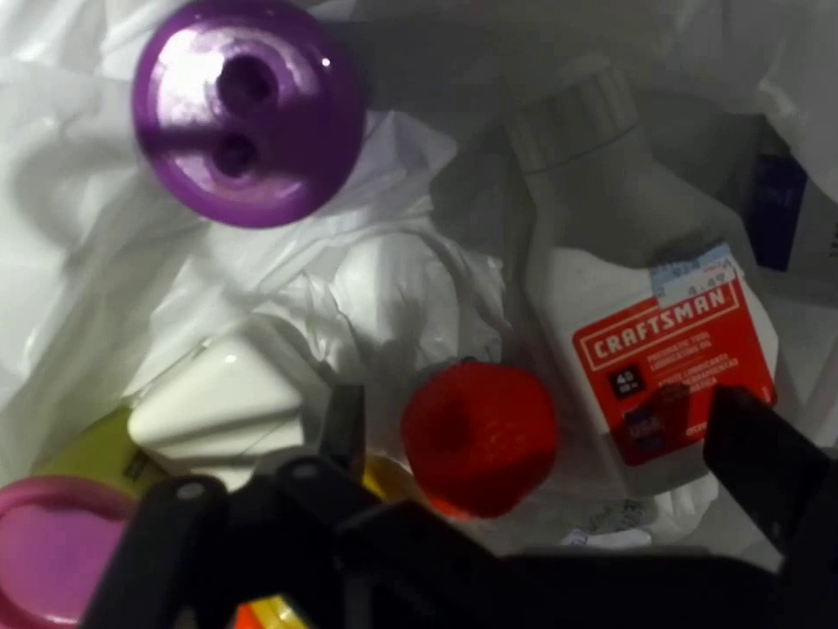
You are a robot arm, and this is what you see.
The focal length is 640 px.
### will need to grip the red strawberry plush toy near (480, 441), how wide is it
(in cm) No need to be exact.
4

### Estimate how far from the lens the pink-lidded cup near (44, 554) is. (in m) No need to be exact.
0.16

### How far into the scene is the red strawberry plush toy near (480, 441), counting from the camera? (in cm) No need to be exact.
17

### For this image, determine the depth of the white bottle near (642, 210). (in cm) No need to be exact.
16

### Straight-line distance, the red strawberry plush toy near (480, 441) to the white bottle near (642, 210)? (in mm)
72

